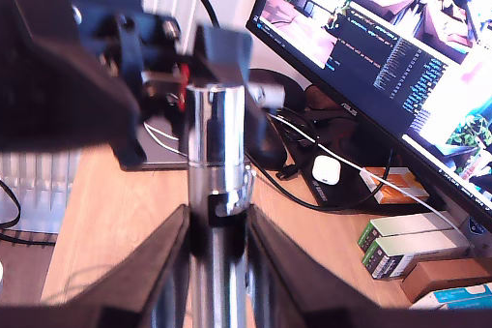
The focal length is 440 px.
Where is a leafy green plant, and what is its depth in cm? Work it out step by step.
Position in the image: (473, 133)
Edges: (471, 145), (474, 115)
Size in the image = sqrt((474 - 471)^2 + (145 - 115)^2) = 30 px
Actual size ≈ 4.1 cm
Distance from the camera = focal length * actual size / size in the image = 440 * 4.1 / 30 = 60.1 cm
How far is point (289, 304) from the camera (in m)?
0.081
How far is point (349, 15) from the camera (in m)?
0.736
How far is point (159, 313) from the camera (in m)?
0.088
